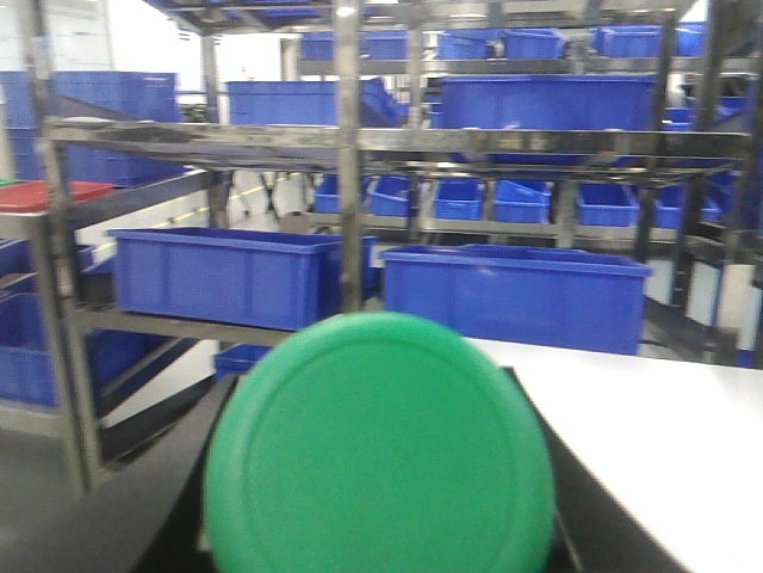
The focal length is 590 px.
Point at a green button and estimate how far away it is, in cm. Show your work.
Location: (379, 448)
Opposite edges: (211, 442), (545, 442)
Size in the image = 545 - 211 = 334 px
Actual size: about 4.3 cm
Distance from the camera = focal length * actual size / size in the image = 590 * 4.3 / 334 = 7.6 cm
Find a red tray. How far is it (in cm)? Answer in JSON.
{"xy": [22, 197], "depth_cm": 139.5}
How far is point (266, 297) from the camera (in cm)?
115.9
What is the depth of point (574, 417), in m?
0.767
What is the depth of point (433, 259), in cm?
106.3
